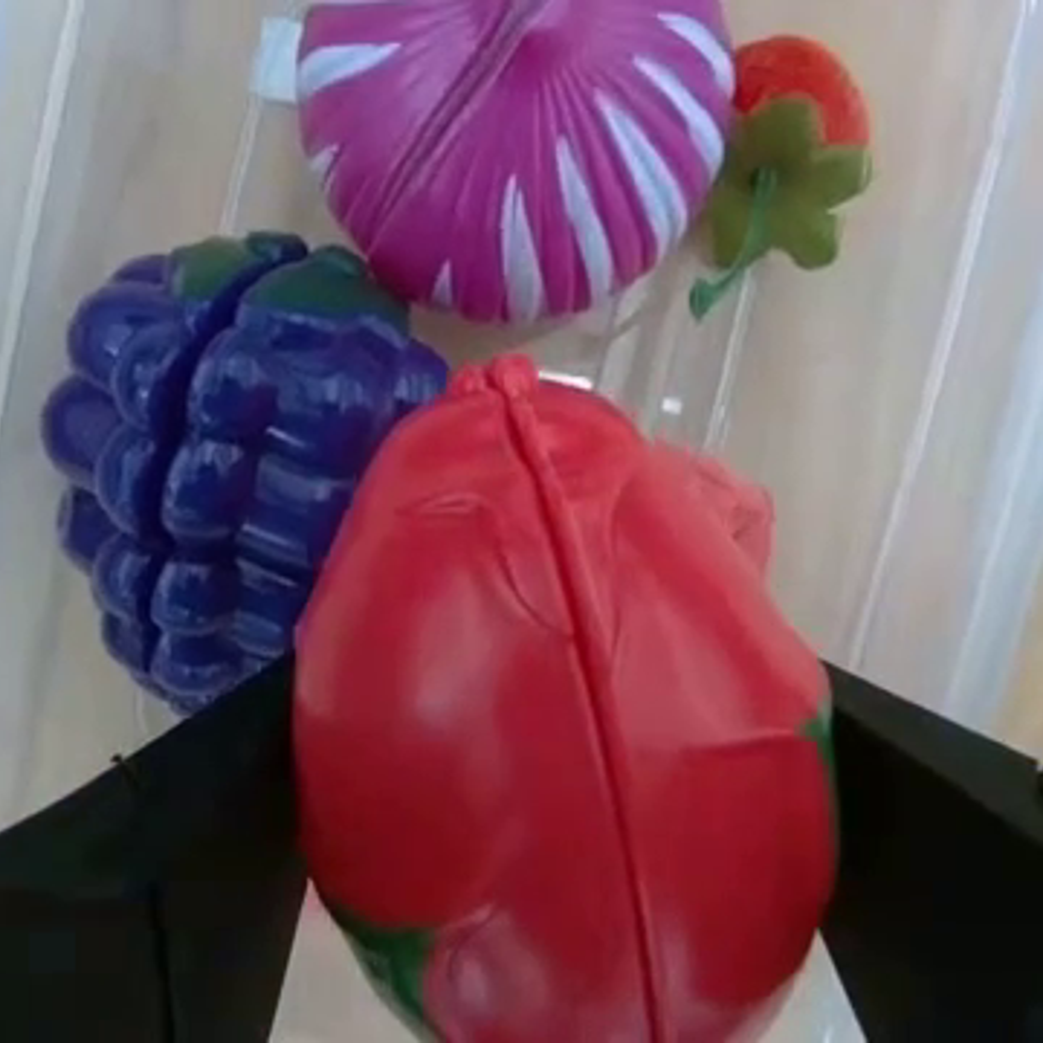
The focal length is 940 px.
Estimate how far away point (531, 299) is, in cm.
11.5
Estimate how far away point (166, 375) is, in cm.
10.1
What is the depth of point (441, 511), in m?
0.08
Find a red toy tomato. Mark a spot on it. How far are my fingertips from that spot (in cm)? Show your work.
Where the fingertips would meet: at (539, 686), depth ~ 10.9 cm
Red toy tomato: at (557, 719), depth ~ 7.1 cm
Ahead = object depth - fingertip depth = 7.1 - 10.9 = -3.8 cm
Right of the fingertips ~ -0.2 cm
Down from the fingertips ~ -0.4 cm
Total distance = sqrt(ahead**2 + right**2 + down**2) = sqrt((-3.8)**2 + (-0.2)**2 + (-0.4)**2) = 3.8 cm
